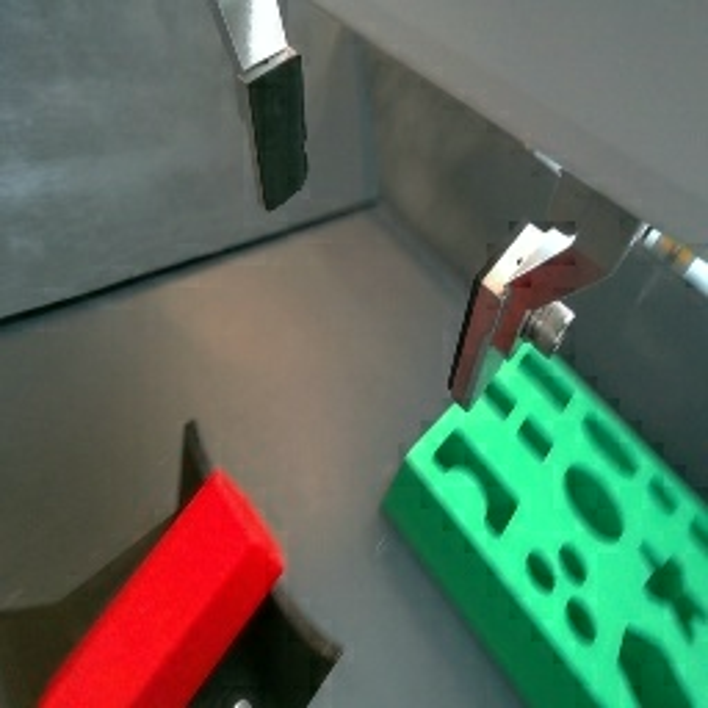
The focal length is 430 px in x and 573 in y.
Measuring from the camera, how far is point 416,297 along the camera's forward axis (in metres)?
0.518

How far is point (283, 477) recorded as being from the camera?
0.324 meters

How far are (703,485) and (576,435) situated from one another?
0.605 feet

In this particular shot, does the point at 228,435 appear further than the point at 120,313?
No

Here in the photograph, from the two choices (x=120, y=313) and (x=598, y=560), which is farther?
(x=120, y=313)

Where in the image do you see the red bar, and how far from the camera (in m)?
(172,587), 0.180 m

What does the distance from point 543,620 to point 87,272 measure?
1.268 ft

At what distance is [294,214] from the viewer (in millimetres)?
507

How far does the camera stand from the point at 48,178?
1.087 ft

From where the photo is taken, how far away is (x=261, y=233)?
471 mm

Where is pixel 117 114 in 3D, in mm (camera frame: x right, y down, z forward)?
(-198, -155, 370)

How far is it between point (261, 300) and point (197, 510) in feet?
0.833

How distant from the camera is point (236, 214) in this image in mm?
449

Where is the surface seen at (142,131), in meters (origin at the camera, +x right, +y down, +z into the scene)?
(-0.183, -0.150, 0.385)

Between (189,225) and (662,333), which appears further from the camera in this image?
(662,333)

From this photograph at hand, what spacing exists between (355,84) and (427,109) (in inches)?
4.14

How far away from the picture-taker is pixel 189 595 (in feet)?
0.586

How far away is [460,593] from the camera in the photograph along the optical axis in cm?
30.6
